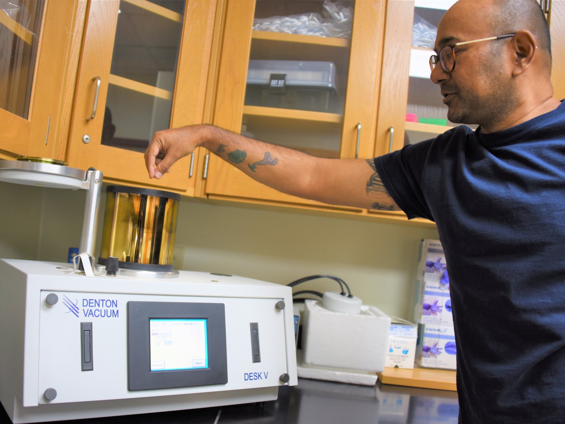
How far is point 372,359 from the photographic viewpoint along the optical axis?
127cm

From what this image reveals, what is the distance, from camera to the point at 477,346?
82 cm

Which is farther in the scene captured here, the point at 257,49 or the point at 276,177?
the point at 257,49

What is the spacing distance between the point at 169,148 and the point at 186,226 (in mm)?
696

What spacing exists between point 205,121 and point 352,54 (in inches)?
19.0

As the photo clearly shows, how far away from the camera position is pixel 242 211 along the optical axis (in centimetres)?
165

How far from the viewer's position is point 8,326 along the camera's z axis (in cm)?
82

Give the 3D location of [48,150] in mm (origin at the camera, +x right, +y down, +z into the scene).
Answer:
(-566, -148, 1069)

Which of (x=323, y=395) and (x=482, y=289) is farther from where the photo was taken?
(x=323, y=395)

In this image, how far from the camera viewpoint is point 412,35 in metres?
1.35

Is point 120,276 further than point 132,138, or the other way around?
point 132,138

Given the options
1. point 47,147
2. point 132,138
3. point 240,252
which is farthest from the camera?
point 240,252

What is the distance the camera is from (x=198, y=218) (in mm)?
1643

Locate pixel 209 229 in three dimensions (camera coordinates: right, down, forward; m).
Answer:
(-0.27, 0.07, 1.64)

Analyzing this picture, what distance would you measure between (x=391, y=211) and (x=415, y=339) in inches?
17.9

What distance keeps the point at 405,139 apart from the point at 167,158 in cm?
74

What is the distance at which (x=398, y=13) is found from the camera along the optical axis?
134 centimetres

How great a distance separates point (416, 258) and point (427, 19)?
2.62ft

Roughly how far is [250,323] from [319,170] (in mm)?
410

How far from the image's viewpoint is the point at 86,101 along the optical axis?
3.78 feet

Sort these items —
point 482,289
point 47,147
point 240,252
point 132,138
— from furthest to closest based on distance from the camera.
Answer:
point 240,252 → point 132,138 → point 47,147 → point 482,289

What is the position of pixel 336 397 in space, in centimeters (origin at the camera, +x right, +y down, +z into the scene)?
(14, 48, 116)

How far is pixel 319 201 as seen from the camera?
1236 mm
